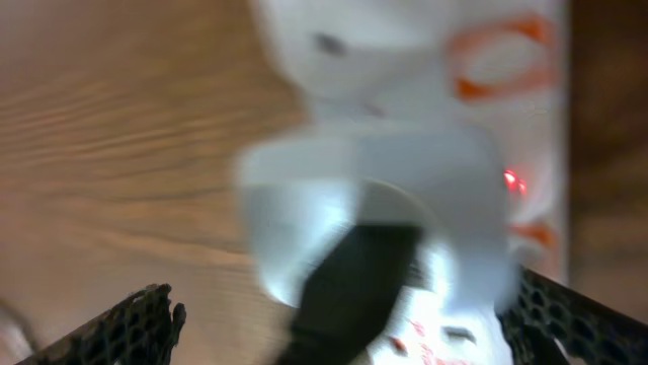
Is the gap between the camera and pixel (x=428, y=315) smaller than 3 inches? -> No
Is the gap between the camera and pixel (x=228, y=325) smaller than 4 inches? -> No
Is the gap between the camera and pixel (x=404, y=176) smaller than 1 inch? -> No
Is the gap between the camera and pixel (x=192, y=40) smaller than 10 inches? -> Yes
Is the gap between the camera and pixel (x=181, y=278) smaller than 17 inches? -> Yes
